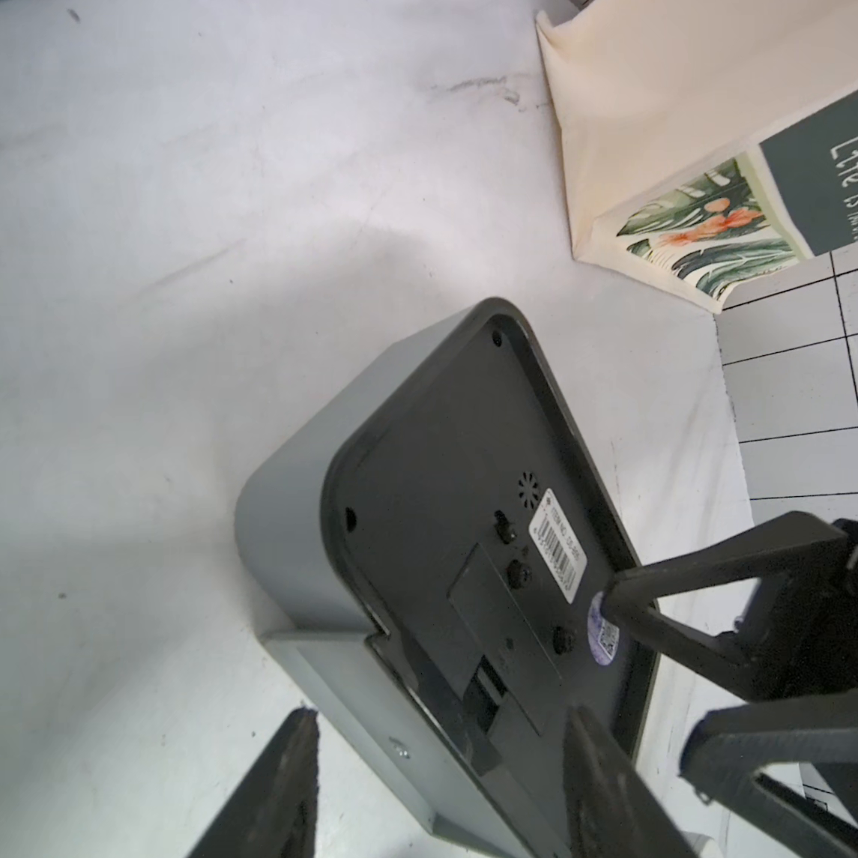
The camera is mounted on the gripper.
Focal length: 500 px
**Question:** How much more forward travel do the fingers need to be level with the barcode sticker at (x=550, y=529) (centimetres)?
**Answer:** 6.9 centimetres.

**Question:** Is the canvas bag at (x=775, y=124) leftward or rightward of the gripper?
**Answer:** Right.

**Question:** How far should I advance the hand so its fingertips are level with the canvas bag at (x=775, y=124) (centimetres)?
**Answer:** 19.6 centimetres.

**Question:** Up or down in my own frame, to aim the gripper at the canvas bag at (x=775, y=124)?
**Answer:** Up.

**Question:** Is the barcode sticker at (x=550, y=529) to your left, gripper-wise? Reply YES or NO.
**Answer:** NO.

